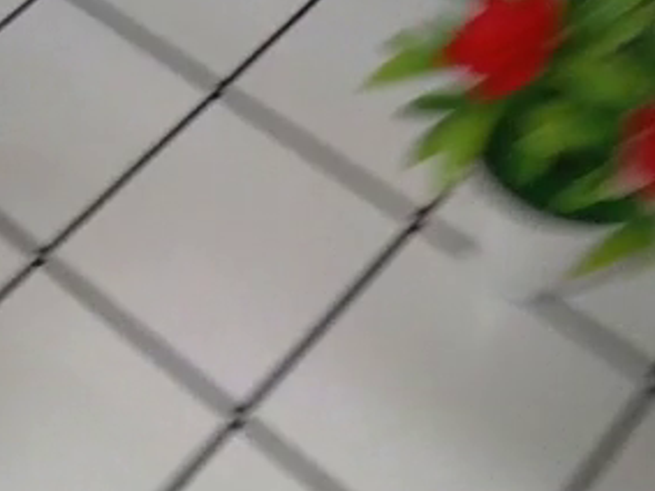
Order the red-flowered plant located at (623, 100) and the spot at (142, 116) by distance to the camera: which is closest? the red-flowered plant located at (623, 100)
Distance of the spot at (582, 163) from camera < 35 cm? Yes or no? yes
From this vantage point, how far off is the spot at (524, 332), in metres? approximately 0.320 m
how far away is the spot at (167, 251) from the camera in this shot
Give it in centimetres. approximately 33.7 cm
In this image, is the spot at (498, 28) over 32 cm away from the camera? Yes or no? no
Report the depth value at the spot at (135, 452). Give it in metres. approximately 0.297 m
